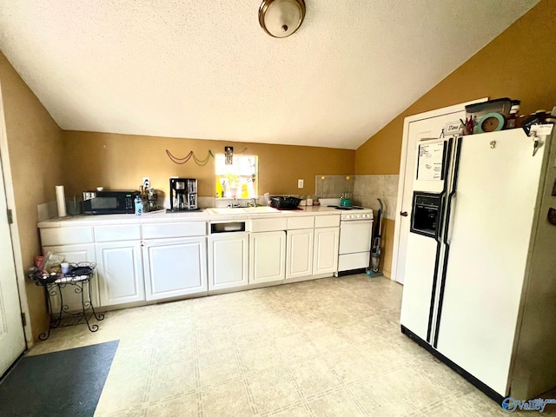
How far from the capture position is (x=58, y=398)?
4.93ft

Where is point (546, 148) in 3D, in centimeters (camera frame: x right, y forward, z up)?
(140, 127, 32)

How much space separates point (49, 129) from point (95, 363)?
2.14 meters

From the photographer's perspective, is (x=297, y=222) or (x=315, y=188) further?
(x=315, y=188)

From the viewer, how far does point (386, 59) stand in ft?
7.24

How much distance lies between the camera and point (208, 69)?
211 cm

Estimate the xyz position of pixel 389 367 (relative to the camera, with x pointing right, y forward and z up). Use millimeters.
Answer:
(818, 1780, -1168)

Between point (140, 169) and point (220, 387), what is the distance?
94.4 inches

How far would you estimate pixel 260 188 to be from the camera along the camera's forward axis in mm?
3461

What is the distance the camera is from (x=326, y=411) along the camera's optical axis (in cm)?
144

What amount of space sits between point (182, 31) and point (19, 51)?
1.20 m

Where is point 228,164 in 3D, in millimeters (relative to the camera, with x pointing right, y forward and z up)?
(-658, 3256, 588)

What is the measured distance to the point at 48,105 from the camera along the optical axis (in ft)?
7.36

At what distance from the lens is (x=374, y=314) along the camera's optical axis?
8.08 feet

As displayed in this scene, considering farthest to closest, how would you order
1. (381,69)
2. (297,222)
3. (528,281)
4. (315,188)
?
(315,188), (297,222), (381,69), (528,281)

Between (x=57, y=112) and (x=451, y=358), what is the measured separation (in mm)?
3956

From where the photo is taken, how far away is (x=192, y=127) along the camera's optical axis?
9.27 feet

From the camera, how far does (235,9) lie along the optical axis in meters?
1.67

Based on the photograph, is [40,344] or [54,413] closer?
[54,413]

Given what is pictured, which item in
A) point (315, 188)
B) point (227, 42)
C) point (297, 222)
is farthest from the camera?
point (315, 188)

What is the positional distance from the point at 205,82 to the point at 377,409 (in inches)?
110

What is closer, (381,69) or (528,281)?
(528,281)

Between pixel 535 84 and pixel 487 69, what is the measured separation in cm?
42
